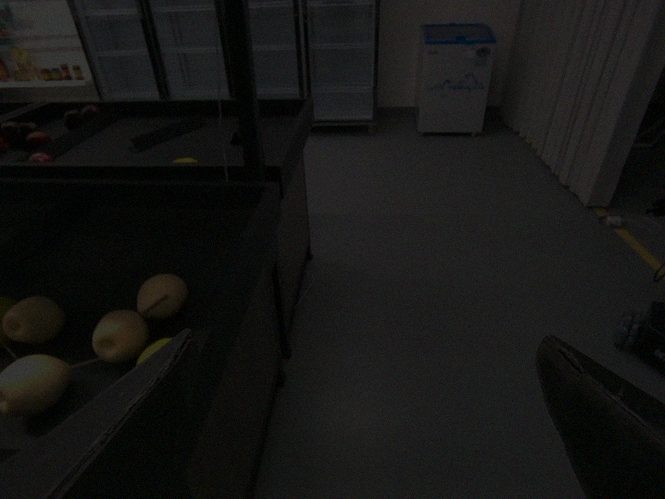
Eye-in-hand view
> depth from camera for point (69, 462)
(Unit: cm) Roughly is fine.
6
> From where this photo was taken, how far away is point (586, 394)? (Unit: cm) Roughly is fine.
8
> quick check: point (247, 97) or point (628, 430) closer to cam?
point (628, 430)
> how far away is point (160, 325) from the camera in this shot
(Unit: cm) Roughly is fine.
72
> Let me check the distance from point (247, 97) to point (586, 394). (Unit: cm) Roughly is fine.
98
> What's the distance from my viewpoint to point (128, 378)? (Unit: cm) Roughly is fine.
8
